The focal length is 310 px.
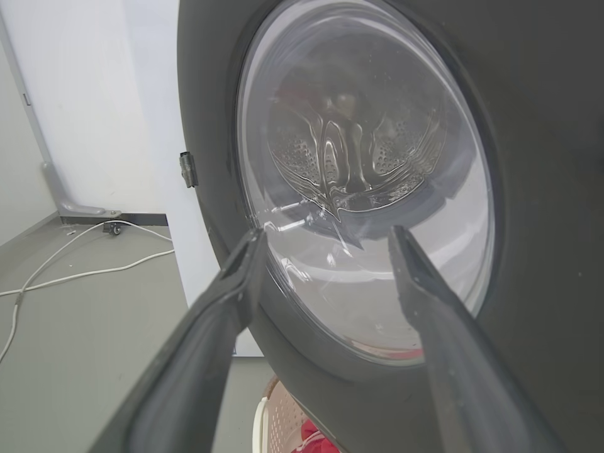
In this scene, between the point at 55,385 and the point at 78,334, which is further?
the point at 78,334

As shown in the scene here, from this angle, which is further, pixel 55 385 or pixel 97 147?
pixel 97 147

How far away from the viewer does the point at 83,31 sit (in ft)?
2.89

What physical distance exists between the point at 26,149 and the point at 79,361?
738 mm

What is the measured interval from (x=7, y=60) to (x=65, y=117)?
202 mm

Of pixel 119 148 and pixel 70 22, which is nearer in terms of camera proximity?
pixel 70 22

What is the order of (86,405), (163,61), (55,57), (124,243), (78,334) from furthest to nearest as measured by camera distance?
(124,243), (55,57), (78,334), (86,405), (163,61)

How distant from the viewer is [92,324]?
805 millimetres

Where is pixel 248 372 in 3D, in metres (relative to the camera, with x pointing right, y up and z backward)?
(-0.111, -0.303, -0.657)

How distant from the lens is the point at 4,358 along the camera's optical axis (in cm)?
72.1

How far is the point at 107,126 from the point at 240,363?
858 mm

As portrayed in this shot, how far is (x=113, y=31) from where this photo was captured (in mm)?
869

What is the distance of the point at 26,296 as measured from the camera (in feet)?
2.97

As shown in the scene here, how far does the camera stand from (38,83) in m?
0.96

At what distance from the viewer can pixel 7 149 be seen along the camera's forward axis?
965mm

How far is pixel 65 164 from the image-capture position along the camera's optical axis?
1103 mm

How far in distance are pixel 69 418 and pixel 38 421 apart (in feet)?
0.19

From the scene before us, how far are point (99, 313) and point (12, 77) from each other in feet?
2.48

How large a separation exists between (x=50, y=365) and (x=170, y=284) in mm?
309

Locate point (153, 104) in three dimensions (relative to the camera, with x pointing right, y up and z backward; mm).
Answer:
(-193, 160, -413)

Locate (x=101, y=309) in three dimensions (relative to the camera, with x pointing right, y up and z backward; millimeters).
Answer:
(-520, -217, -849)

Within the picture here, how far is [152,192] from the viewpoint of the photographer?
113.6cm

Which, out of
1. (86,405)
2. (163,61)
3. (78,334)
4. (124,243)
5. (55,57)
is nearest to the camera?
(163,61)
